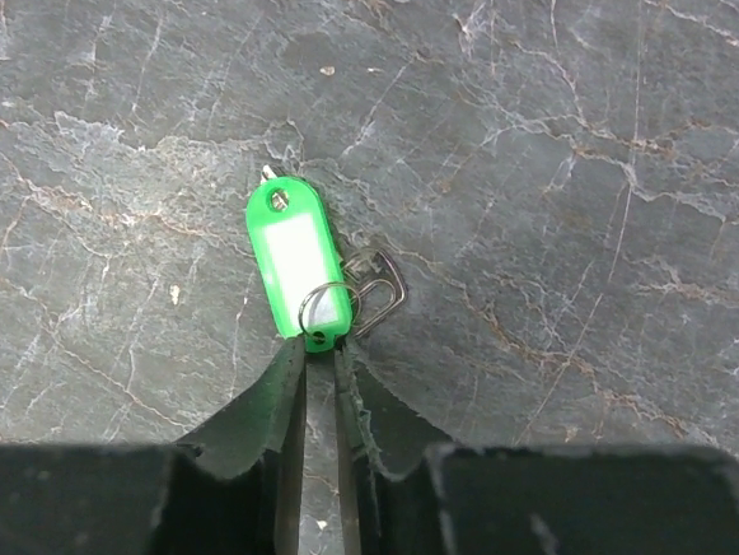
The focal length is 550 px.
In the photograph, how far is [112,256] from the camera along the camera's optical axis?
15.2cm

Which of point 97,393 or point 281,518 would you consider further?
point 97,393

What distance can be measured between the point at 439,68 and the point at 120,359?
121mm

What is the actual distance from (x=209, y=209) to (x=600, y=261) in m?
0.11

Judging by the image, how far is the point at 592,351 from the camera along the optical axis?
0.16m

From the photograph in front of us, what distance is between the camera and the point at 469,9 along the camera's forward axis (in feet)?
0.49

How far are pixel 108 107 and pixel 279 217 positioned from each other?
58 mm

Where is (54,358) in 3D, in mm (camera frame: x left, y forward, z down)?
(93, 154, 24)

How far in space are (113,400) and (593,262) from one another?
5.56 inches

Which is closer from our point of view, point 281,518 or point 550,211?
point 281,518

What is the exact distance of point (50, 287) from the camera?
0.498 ft

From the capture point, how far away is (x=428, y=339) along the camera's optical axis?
15.5 cm

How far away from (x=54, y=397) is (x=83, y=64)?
96mm

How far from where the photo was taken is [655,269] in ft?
0.51

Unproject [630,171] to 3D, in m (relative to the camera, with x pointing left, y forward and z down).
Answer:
(-0.069, 0.153, -0.028)

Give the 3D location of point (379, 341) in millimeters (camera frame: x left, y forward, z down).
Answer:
(-3, 155, 18)

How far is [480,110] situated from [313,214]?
0.05m

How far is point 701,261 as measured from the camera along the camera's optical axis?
155mm

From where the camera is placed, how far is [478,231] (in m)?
0.15

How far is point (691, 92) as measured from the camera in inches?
5.96
